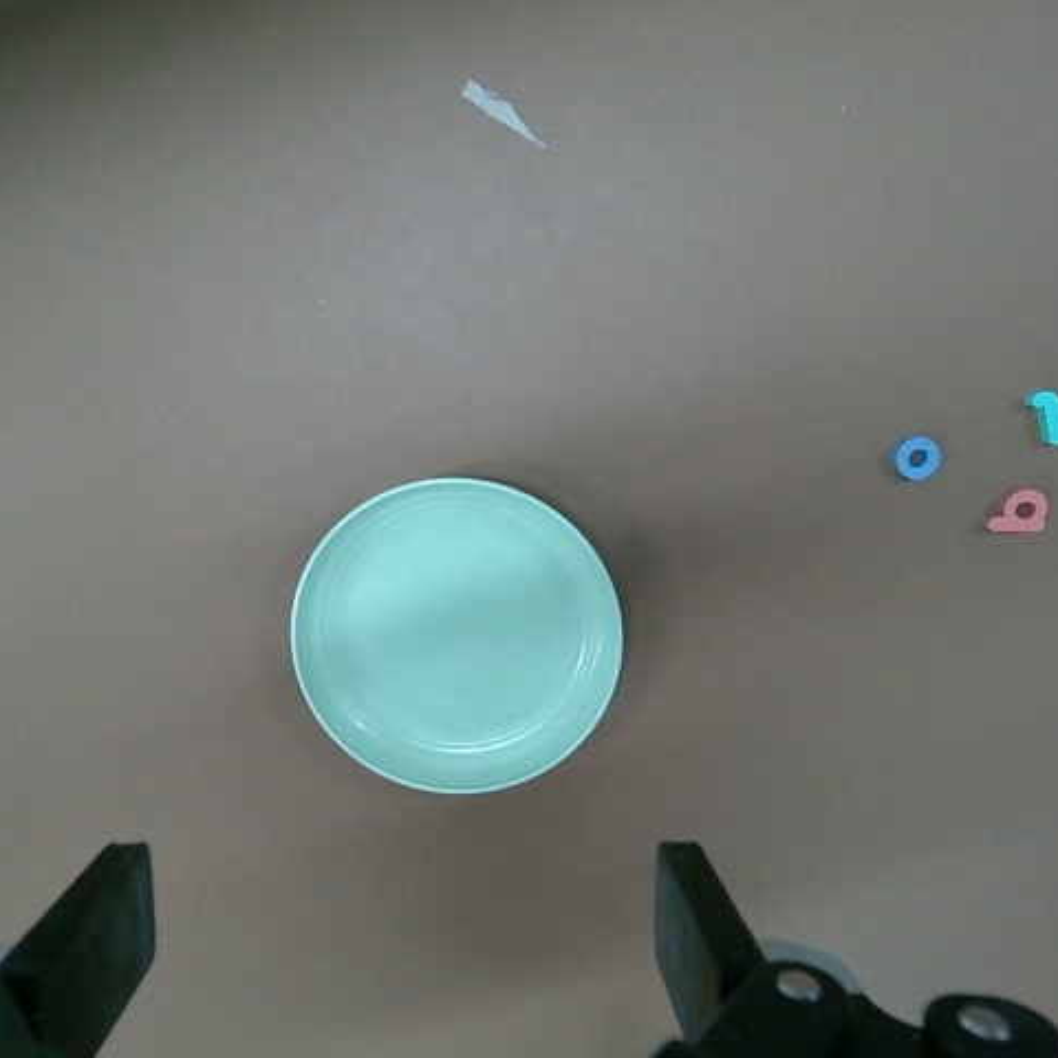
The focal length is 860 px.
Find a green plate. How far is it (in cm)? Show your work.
Pixel: (457, 611)
Endpoints: (292, 635), (622, 635)
Apparent span = 622 - 292 = 330 px
Real span: about 19.7 cm
Distance = focal length * real span / apparent span = 860 * 19.7 / 330 = 51.3 cm
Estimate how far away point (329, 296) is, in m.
0.491
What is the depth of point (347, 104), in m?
0.469
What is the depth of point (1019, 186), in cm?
46.2
